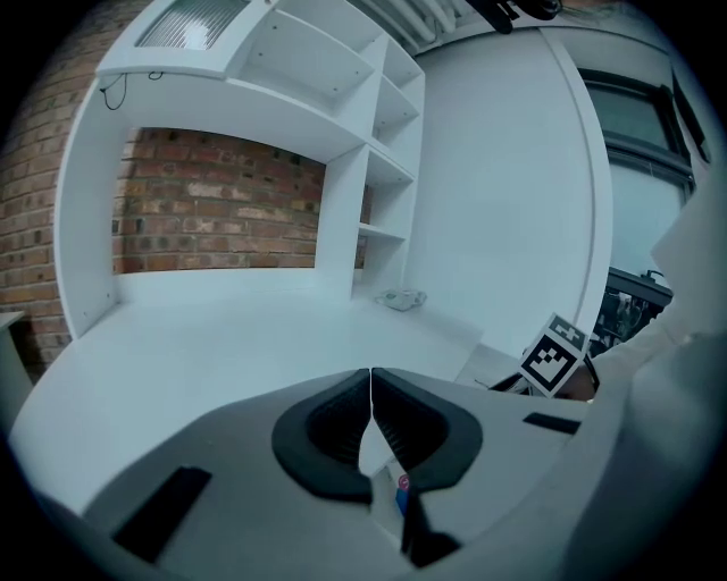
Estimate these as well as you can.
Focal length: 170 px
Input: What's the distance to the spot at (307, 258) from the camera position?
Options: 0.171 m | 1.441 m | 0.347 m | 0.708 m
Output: 0.708 m
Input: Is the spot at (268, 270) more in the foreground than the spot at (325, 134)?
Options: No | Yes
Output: No
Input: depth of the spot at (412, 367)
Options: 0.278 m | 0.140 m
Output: 0.278 m
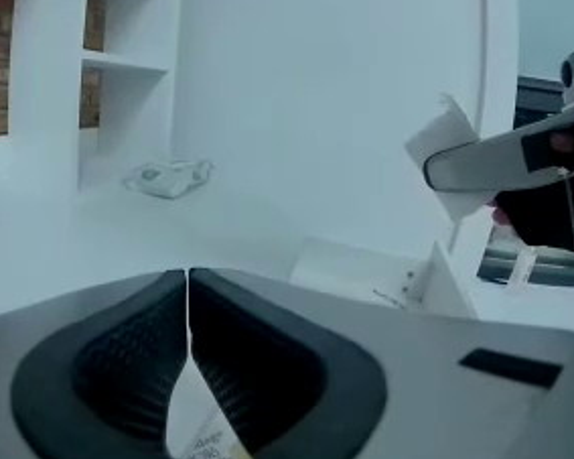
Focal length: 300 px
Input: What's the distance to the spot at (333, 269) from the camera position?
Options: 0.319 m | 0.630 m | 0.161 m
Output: 0.630 m
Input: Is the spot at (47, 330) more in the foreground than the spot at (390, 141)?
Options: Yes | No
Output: Yes
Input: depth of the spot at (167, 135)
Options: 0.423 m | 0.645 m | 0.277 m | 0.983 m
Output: 0.645 m
